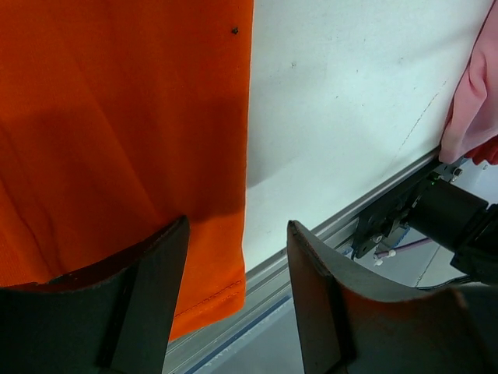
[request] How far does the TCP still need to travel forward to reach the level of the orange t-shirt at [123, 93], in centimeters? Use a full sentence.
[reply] The remaining forward travel before the fingers are even with the orange t-shirt at [123, 93] is 1.0 cm.
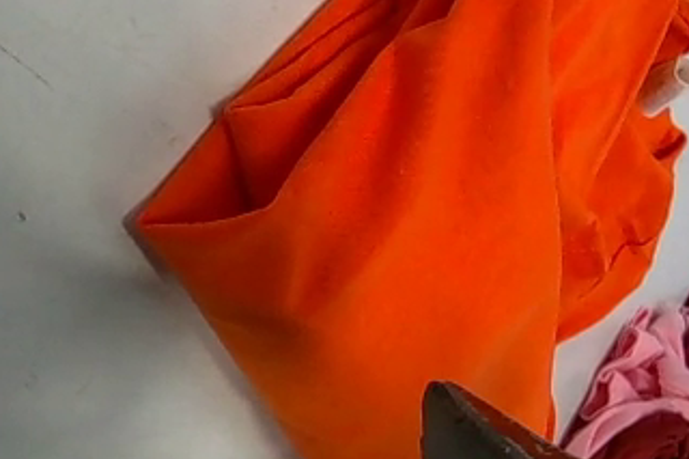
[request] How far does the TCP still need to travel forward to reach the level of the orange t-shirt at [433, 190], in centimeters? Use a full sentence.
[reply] The remaining forward travel before the fingers are even with the orange t-shirt at [433, 190] is 5.2 cm.
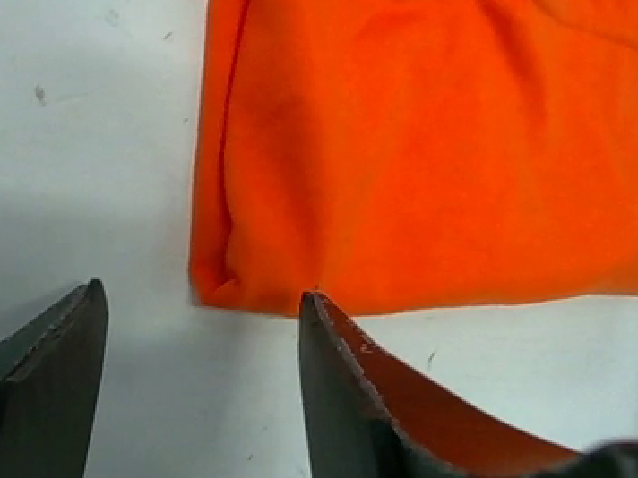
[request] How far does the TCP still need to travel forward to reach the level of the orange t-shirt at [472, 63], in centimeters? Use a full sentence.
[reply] The remaining forward travel before the fingers are even with the orange t-shirt at [472, 63] is 8.9 cm.
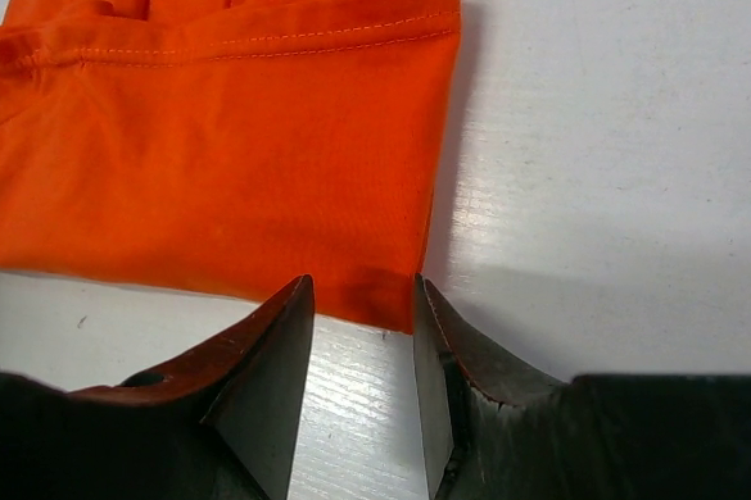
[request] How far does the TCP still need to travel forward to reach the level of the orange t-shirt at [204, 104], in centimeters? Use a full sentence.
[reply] The remaining forward travel before the fingers are even with the orange t-shirt at [204, 104] is 8.9 cm.
